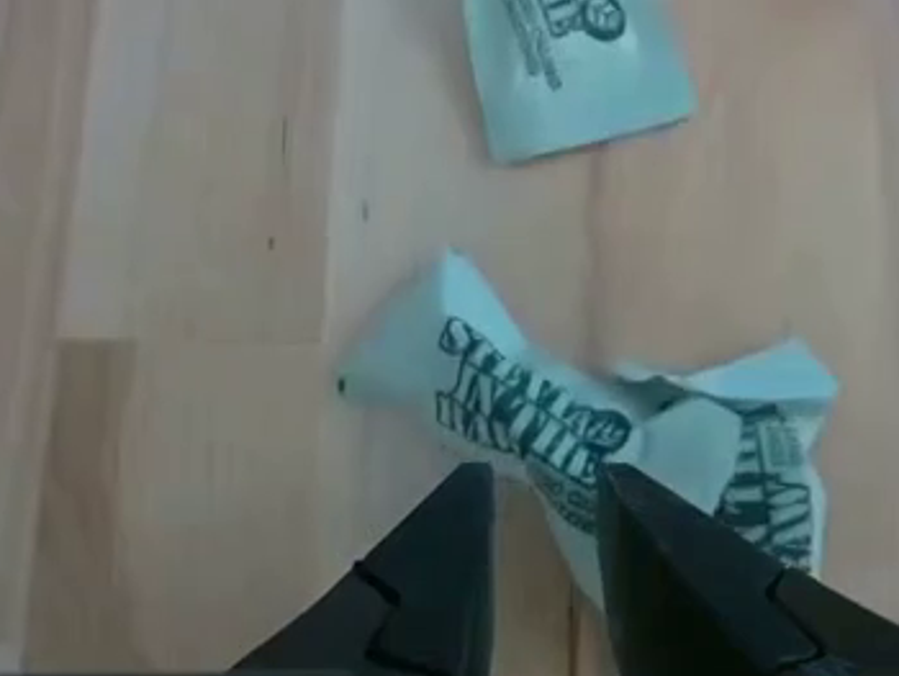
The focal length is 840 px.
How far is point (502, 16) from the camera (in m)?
0.14
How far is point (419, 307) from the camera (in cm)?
12.7
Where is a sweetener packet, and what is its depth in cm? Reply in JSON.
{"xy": [576, 57], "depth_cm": 13.5}
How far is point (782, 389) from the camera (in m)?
0.12
